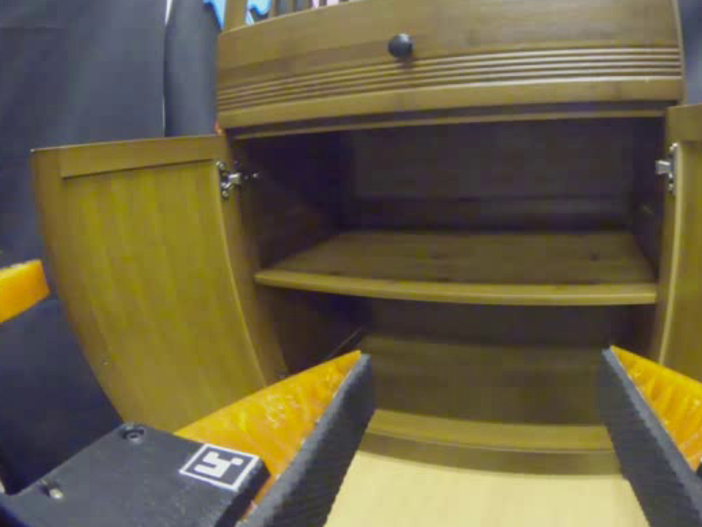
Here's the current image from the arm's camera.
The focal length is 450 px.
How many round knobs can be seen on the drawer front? Just one.
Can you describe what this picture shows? A gripper with orange and black fingers is in front of an empty wooden cabinet whose doors stand open, with dark fabric hanging behind it.
Which one is less deep in the scene, the shoe cabinet seen at x=454, y=48 or the bare inner shelf seen at x=467, y=262? shoe cabinet
